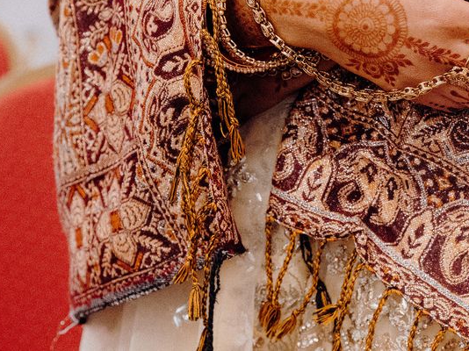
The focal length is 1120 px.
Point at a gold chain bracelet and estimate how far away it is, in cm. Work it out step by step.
Position in the image: (327, 77)
Endpoints: (246, 2), (465, 86)
Span in the image = √((465 - 246)² + (86 - 2)²) = 235 px
True span ≈ 14.0 cm
Distance from the camera = focal length × true span / span in the image = 1120 × 14.0 / 235 = 66.7 cm
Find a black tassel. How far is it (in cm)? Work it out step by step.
Position in the image: (212, 302)
Endpoints: (205, 350), (218, 254)
Span in the image = √((218 - 205)² + (350 - 254)²) = 97 px
True span ≈ 5.9 cm
Distance from the camera = focal length × true span / span in the image = 1120 × 5.9 / 97 = 68.1 cm
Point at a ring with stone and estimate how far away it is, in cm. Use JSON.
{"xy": [463, 75], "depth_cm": 63.6}
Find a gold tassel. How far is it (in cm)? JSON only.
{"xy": [223, 92], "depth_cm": 66.9}
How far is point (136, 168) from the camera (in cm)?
71.0
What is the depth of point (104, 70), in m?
0.745
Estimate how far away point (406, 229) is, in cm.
67.5
